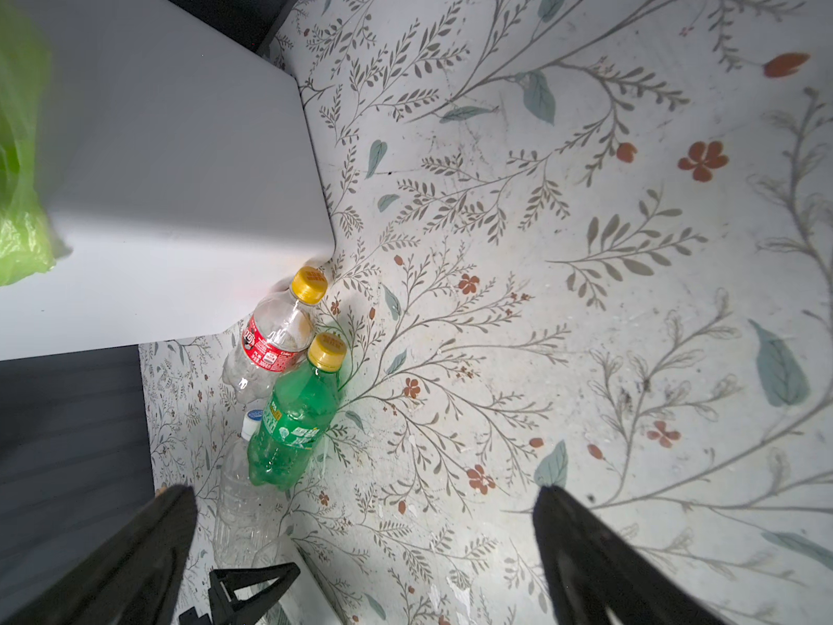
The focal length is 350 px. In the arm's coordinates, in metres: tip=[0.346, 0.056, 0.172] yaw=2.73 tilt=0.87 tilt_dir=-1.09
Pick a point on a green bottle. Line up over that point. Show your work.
Green bottle: at (298, 413)
Going straight down, the gripper lands at: (542, 399)
Gap right in the image ≈ -0.176 m
Gap up in the image ≈ -0.028 m
Image right, in the arm's axes = (cos(yaw), sin(yaw)) = (cos(2.73), sin(2.73)) = (-0.916, 0.400)
Image up, in the arm's axes = (-sin(yaw), cos(yaw)) = (-0.400, -0.916)
Move = gap right · image right + gap up · image up = -0.176 · (-0.916, 0.400) + (-0.028) · (-0.400, -0.916) = (0.172, -0.045) m
Target = tip + move = (0.346, 0.056) + (0.172, -0.045) = (0.518, 0.011) m
Distance to move = √(0.172² + (-0.045)²) = 0.178 m
Lined up before moving (within 0.02 m)? 0.178 ≥ 0.02, so no
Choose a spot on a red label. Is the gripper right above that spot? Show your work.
Red label: at (274, 359)
Going straight down, the gripper lands at: (542, 399)
Gap right in the image ≈ -0.218 m
Gap up in the image ≈ 0.012 m
Image right, in the arm's axes = (cos(yaw), sin(yaw)) = (cos(2.73), sin(2.73)) = (-0.916, 0.400)
Image up, in the arm's axes = (-sin(yaw), cos(yaw)) = (-0.400, -0.916)
Move = gap right · image right + gap up · image up = -0.218 · (-0.916, 0.400) + 0.012 · (-0.400, -0.916) = (0.195, -0.098) m
Target = tip + move = (0.346, 0.056) + (0.195, -0.098) = (0.541, -0.042) m
Distance to move = √(0.195² + (-0.098)²) = 0.218 m
Lined up (within 0.02 m)? 0.218 ≥ 0.02, so no
